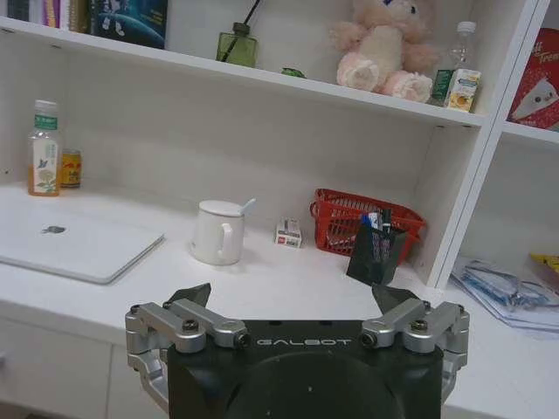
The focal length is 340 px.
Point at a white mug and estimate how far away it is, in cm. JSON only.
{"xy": [219, 232], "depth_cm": 56.2}
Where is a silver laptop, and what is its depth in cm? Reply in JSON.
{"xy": [74, 245], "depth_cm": 51.7}
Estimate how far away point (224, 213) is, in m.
0.56
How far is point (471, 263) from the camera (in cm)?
80.4
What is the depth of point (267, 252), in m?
0.68
